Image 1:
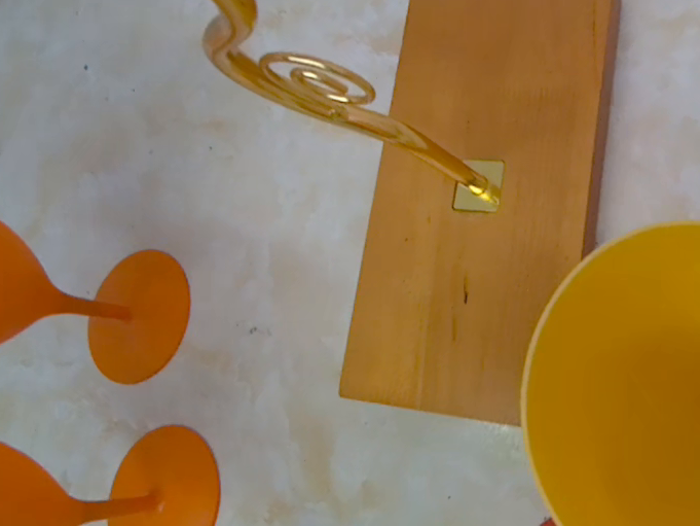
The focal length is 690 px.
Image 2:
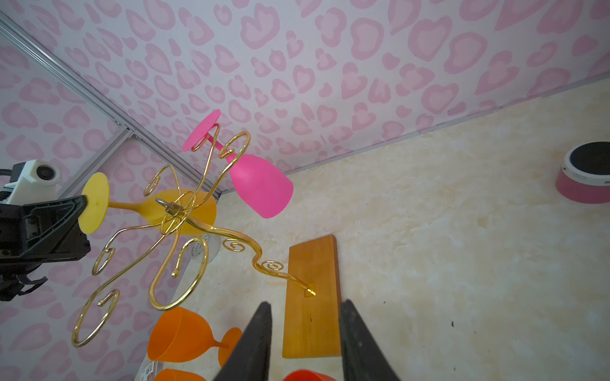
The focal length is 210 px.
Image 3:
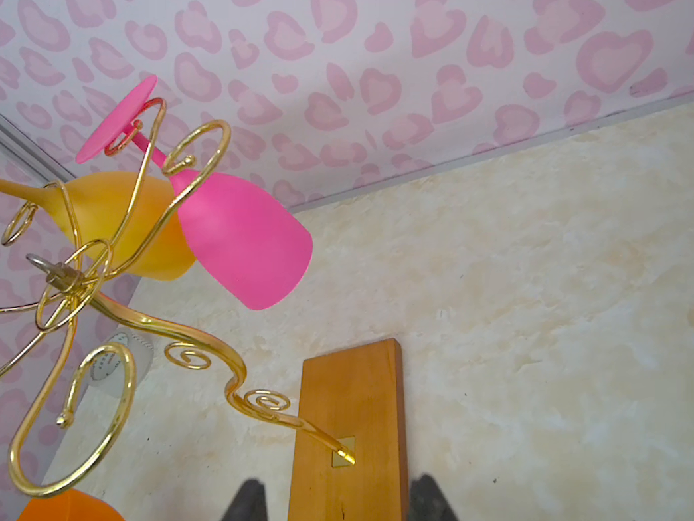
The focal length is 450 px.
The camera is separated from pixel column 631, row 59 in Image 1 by 0.330 metres.
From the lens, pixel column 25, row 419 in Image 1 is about 0.525 metres away.
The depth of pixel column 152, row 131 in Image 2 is 0.781 metres.
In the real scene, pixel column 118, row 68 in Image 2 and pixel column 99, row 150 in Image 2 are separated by 0.254 metres, point to point.
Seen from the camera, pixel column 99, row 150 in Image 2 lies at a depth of 0.687 metres.
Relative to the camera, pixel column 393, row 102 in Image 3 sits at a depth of 0.600 metres.
